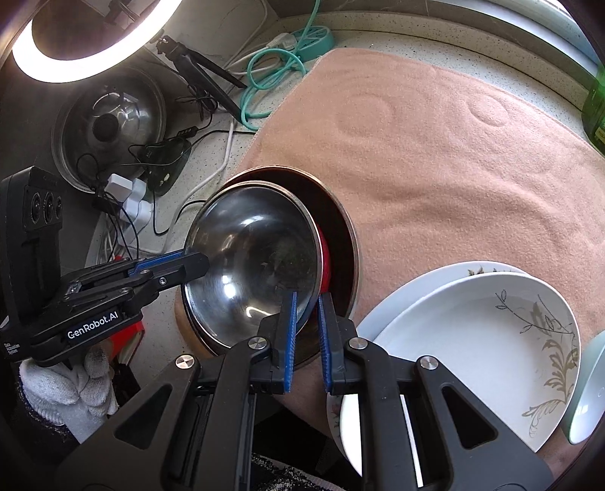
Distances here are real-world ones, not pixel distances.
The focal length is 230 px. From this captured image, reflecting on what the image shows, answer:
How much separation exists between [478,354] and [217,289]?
200mm

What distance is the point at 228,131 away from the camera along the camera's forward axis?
350mm

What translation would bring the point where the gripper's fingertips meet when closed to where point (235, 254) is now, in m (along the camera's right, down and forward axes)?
(-0.052, -0.024, 0.043)

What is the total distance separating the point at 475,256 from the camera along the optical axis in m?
0.15

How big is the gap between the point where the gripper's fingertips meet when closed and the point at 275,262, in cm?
4.5

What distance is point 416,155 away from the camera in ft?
0.60

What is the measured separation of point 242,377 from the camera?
59 mm

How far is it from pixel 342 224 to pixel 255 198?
62mm

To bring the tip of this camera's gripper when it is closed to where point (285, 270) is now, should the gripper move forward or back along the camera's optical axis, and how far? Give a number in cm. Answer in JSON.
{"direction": "forward", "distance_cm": 3.1}

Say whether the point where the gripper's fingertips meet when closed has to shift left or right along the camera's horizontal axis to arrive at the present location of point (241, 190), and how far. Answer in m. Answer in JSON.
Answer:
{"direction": "left", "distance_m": 0.042}

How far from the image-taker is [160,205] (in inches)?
14.99

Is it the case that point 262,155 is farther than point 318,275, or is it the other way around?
point 262,155

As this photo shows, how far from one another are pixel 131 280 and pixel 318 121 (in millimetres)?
233

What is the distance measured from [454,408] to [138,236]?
1.701 feet

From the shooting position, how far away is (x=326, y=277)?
118mm

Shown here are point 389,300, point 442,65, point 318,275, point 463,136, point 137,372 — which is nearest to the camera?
point 318,275

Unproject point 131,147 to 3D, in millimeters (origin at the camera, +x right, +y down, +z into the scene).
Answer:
(-374, -199, 378)

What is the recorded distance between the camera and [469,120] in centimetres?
16.6

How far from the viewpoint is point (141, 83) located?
34.6cm

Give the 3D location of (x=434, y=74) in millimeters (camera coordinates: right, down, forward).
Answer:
(158, -197, 194)

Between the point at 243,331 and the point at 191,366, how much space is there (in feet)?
0.30

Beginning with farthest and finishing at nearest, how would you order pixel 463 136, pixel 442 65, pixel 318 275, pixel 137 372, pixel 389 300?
pixel 137 372
pixel 442 65
pixel 463 136
pixel 389 300
pixel 318 275

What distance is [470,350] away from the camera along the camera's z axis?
0.389 feet

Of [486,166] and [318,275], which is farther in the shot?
[486,166]

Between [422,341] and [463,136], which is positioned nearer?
[422,341]

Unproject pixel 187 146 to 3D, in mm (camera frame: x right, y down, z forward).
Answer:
(-222, -177, 385)

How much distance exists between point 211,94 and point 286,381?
1.231 ft
